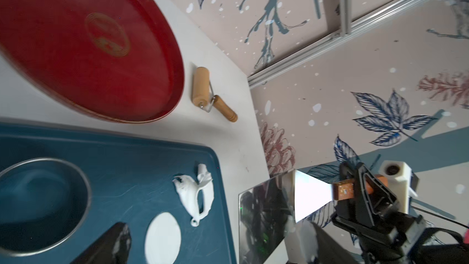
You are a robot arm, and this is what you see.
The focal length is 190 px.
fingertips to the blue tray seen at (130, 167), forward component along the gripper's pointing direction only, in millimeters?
146 mm

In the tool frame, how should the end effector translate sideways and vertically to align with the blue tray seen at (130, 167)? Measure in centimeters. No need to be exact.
left 12 cm, then down 8 cm

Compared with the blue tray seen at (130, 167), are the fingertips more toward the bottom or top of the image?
bottom

